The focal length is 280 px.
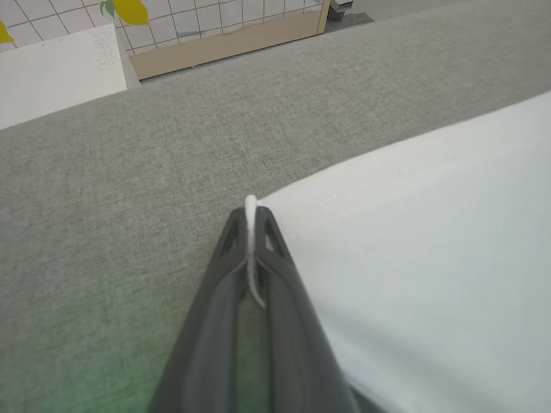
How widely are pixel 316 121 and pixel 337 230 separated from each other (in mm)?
53

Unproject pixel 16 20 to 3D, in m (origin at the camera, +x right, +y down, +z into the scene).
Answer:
(-0.445, -0.323, 0.411)

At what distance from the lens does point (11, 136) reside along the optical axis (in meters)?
0.13

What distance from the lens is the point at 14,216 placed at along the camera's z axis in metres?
0.10

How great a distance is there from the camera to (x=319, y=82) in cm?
14.2

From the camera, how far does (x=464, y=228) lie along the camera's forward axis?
4.20 inches

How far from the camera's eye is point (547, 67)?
0.493 ft

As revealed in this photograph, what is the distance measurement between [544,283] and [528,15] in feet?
0.60

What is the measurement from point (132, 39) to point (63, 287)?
61.3cm

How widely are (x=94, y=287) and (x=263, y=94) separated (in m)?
0.11

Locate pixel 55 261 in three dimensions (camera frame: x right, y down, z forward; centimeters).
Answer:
(-7.9, 2.0, 9.3)

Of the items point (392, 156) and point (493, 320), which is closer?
point (493, 320)

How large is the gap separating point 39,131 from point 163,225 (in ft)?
0.30

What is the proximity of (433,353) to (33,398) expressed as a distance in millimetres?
118

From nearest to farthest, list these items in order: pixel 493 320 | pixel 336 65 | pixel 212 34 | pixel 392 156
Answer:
pixel 493 320 < pixel 392 156 < pixel 336 65 < pixel 212 34

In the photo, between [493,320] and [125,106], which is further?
[125,106]

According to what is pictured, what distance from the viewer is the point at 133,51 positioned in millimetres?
549

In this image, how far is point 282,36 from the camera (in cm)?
67.1

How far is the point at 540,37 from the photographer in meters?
0.17

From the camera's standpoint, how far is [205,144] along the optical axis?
120 millimetres

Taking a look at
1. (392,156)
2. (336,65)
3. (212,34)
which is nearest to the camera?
(392,156)

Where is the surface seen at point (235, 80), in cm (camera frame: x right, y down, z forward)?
(-2.1, -6.6, 14.5)

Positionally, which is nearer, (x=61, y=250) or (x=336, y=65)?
(x=61, y=250)
